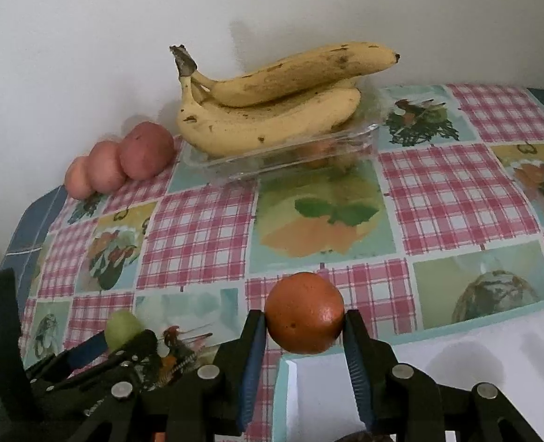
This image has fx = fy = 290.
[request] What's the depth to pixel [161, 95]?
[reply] around 37.9 centimetres
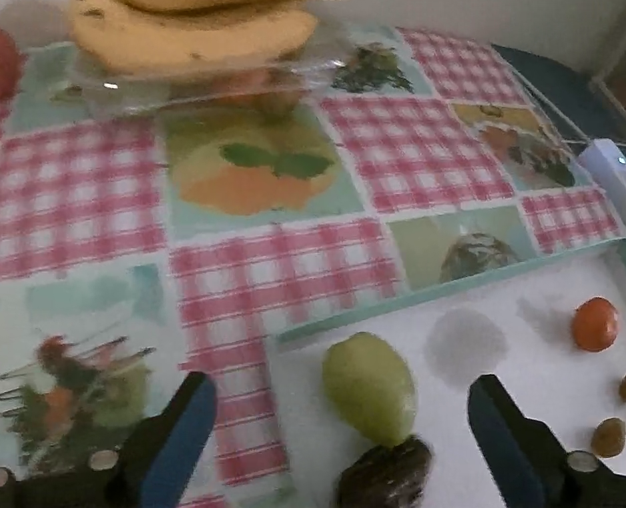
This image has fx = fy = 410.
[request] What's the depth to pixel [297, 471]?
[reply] around 17.2 centimetres
